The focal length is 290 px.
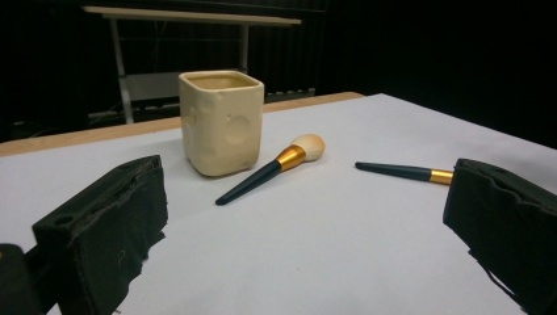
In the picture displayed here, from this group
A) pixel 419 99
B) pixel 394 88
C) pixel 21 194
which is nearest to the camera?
pixel 21 194

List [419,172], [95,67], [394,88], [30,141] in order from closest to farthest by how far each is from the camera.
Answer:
[419,172] < [30,141] < [394,88] < [95,67]

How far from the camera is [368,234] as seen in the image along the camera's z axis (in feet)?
0.94

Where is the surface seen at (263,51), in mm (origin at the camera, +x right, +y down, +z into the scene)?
(-133, -930, 2498)

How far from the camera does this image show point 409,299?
8.80 inches

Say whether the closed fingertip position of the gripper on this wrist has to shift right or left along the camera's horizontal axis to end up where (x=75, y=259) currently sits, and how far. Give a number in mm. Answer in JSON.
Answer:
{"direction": "left", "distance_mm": 49}

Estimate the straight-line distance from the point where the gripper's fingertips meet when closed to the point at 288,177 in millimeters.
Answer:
253

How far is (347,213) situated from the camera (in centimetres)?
31.2

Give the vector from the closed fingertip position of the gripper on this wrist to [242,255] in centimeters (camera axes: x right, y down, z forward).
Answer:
(-4.1, 7.7, 13.4)

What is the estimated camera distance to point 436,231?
29.9cm

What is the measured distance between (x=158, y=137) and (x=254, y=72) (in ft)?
7.36

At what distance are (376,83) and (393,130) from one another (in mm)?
887

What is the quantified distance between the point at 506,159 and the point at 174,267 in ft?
1.75

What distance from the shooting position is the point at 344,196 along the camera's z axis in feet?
1.12

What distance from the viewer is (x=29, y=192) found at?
29.2 cm

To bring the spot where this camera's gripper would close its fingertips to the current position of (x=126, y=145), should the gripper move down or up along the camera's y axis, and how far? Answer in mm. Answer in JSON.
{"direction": "up", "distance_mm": 25}

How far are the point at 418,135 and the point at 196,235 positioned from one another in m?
0.45

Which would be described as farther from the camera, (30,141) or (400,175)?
(30,141)

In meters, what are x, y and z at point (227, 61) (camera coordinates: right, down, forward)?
(-0.389, -0.745, 2.190)

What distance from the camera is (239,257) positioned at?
0.803ft

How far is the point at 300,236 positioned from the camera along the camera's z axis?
27.3 cm

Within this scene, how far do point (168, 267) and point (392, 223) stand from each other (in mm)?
223

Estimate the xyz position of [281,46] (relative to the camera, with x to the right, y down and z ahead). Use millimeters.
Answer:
(29, -1008, 2578)

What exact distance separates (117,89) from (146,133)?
1.76 m

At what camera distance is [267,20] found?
4.304 feet

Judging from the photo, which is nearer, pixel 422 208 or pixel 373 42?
pixel 422 208

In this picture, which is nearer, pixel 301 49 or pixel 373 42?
pixel 373 42
